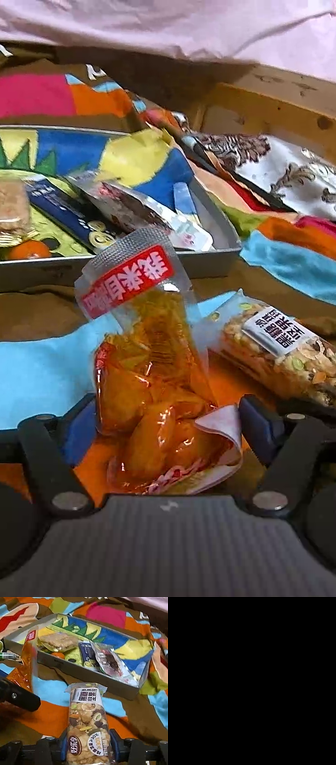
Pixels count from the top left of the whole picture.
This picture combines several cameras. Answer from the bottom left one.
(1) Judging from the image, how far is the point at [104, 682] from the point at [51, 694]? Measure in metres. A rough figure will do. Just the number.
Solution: 0.10
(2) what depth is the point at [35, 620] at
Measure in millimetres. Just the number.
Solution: 488
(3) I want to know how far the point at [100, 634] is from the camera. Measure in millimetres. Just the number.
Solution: 491
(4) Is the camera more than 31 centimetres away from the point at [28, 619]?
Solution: yep
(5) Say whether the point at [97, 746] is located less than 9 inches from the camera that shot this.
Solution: yep
